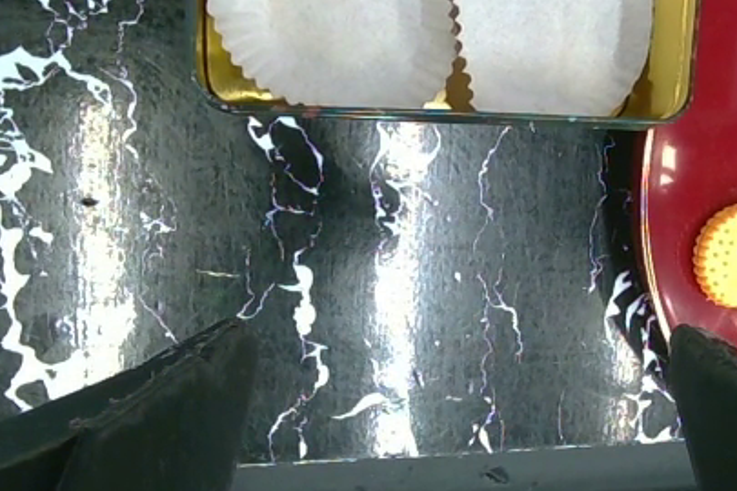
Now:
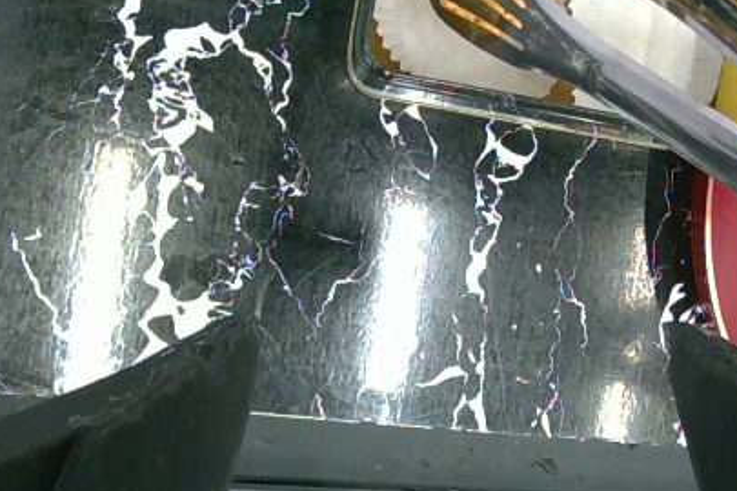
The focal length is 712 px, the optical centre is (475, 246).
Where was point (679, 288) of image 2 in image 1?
[624, 277]
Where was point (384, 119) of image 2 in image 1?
[255, 132]
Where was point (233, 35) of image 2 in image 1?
[57, 57]
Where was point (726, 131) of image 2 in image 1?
moved
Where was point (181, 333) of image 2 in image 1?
[56, 398]
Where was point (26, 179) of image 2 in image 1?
out of view
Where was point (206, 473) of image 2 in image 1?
on the gripper
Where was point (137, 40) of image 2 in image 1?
out of view
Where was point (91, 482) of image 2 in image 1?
on the gripper
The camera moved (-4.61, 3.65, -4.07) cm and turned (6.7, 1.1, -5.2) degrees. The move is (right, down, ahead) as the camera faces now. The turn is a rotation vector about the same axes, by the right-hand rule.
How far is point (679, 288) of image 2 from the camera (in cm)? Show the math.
Same point in image 1: (624, 277)
Lens distortion: small
With the camera's turn undone = (624, 277) rotated by (-6.7, -1.1, 5.2) degrees = (604, 374)
Parallax in y = 374 - 288 = 86 px
Pixels from centre = 374 - 246 = 128 px
Depth = (focal length · move down - pixels from centre · move ahead) / parallax = (712 · 3.65 - 128 · (-4.07)) / 86 = (2598.8 - (-520.96)) / 86 = 3119.76 / 86 = 36.3 cm
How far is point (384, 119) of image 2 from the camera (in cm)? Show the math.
Same point in image 1: (255, 132)
Lens distortion: small
With the camera's turn undone = (255, 132) rotated by (-6.7, -1.1, 5.2) degrees = (250, 196)
Parallax in x = 250 - 384 = -134 px
Pixels from centre = 250 - 475 = -225 px
Depth = (focal length · move right - pixels from centre · move ahead) / parallax = (712 · (-4.61) - (-225) · (-4.07)) / (-134) = (-3282.32 - 915.75) / (-134) = -4198.07 / (-134) = 31.3 cm
